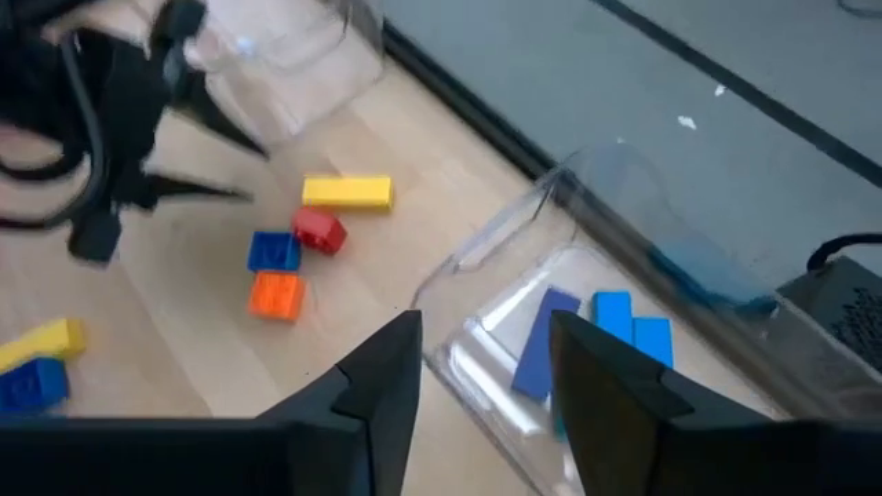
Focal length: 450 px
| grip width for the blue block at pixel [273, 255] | 38 mm. |
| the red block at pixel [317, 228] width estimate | 29 mm. |
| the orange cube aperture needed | 37 mm. |
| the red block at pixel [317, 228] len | 40 mm. |
